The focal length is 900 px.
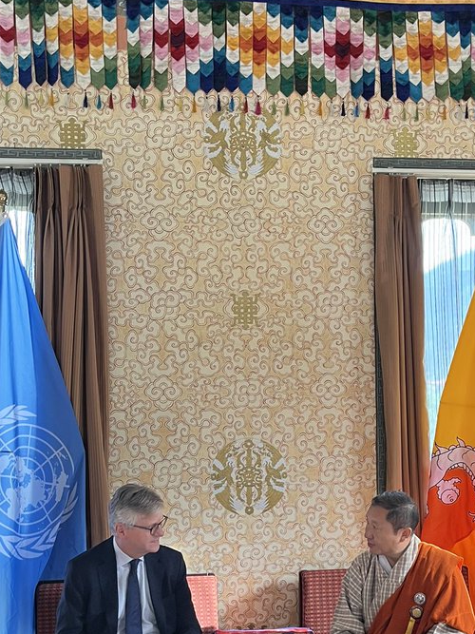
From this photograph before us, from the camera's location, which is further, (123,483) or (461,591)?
(123,483)

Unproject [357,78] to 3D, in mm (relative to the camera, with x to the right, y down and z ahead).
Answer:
(552, -1082, 4209)

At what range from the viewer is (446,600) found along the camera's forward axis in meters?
3.09

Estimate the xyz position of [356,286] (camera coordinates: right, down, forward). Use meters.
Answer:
(0.54, -0.14, 4.10)

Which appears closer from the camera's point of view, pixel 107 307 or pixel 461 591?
pixel 461 591

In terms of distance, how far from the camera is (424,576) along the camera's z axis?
3.15m

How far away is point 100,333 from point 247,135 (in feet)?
3.63

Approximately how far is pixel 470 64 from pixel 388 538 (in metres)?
2.33

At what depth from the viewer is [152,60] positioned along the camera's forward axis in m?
4.13

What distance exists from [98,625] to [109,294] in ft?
4.86

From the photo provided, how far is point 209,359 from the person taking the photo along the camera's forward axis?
13.1 ft

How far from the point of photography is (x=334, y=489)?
4.01 m

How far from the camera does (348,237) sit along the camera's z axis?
4.11 meters

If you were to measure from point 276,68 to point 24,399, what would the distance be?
6.07ft

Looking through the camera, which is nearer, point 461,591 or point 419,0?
point 461,591

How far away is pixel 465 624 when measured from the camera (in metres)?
3.08

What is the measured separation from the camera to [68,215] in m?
3.91

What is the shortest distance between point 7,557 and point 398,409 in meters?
1.77

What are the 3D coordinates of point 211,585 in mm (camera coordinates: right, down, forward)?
(-114, 1144, 3762)

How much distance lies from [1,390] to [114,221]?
0.89 m

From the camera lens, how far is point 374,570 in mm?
3263
